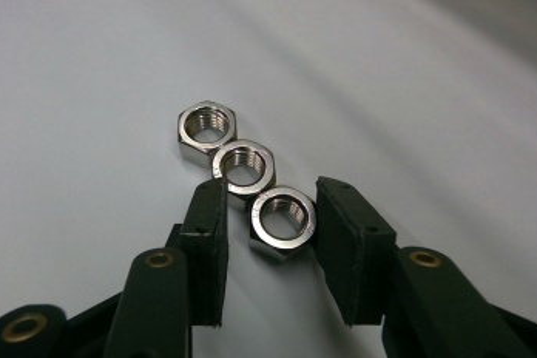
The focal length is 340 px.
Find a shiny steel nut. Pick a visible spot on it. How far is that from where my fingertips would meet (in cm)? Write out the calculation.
Where the fingertips would meet: pixel (270, 204), depth: about 11.2 cm
Shiny steel nut: pixel (207, 116), depth: about 12.5 cm
Ahead = object depth - fingertip depth = 12.5 - 11.2 = 1.3 cm
Right of the fingertips: about -2.3 cm
Down from the fingertips: about -3.2 cm
Straight-line distance = sqrt(ahead^2 + right^2 + down^2) = sqrt(1.3^2 + (-2.3)^2 + (-3.2)^2) = 4.1 cm
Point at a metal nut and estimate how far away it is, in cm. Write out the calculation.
Location: (283, 199)
Edges: (250, 224), (315, 224)
Apparent size = 315 - 250 = 65 px
Physical size: about 1.7 cm
Depth = focal length * physical size / apparent size = 340 * 1.7 / 65 = 8.9 cm
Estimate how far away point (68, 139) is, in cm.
12.6
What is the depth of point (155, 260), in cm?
6.5
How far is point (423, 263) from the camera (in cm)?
6.5
